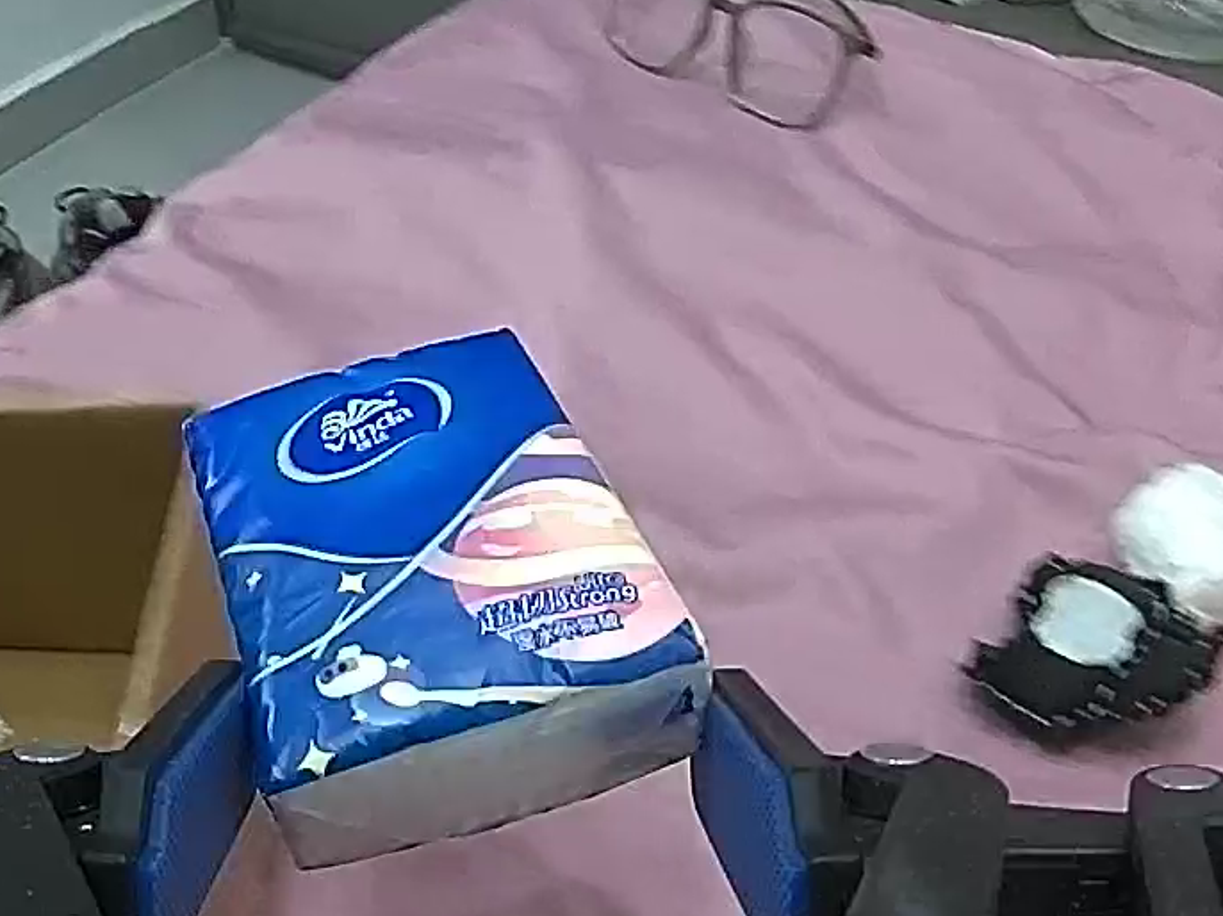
Input: The box seen at (27, 551) is fixed in place. Closer to the camera or farther from it: which way does the blue tissue pack seen at (462, 631) have to go to reach it?
Output: Farther.
Input: is the blue tissue pack seen at (462, 631) less than 2 cm across
Output: Nope.
Input: Compared with the box seen at (27, 551), is the blue tissue pack seen at (462, 631) further right or left in the photo?
Output: Right.
